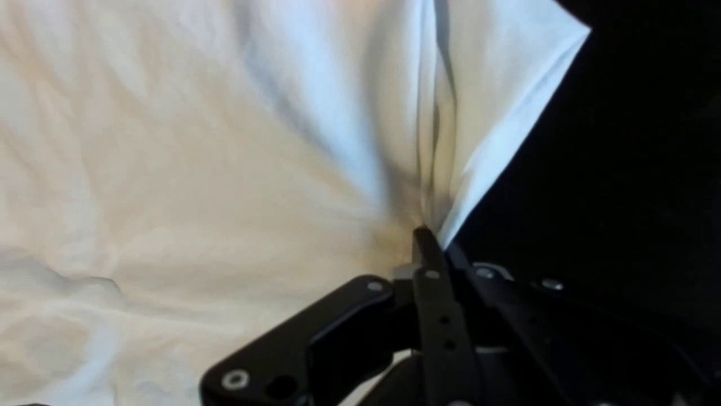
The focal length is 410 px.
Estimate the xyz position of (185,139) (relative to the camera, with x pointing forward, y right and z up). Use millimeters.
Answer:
(191, -81, 30)

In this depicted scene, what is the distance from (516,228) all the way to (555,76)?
6.5cm

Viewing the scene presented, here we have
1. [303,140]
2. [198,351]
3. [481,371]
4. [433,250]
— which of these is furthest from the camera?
[198,351]

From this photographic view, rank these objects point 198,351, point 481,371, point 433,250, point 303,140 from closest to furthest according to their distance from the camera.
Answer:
point 481,371 < point 433,250 < point 303,140 < point 198,351

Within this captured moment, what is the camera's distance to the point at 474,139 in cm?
15.5

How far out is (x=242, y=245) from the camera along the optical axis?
20.7 cm

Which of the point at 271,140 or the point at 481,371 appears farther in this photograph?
the point at 271,140

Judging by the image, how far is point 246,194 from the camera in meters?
0.198

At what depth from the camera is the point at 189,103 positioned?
0.607ft

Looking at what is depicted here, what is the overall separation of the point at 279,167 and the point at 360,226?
0.046 metres

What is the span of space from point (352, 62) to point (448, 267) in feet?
0.296

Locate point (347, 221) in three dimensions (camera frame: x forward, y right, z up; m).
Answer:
(0.191, -0.006, -0.008)

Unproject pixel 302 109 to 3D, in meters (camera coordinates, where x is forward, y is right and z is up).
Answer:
(0.176, -0.025, 0.041)

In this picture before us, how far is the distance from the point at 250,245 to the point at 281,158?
0.049 metres

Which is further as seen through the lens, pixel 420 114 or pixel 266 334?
pixel 420 114

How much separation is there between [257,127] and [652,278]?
0.620 ft

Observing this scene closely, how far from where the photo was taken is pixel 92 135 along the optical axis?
19.6 centimetres

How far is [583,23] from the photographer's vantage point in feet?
0.510

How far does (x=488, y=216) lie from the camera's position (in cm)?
18.3

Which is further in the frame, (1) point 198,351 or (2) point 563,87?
(1) point 198,351

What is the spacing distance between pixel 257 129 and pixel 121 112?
0.065 meters

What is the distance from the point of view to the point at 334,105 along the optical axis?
0.174 metres

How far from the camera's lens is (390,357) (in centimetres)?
12.5
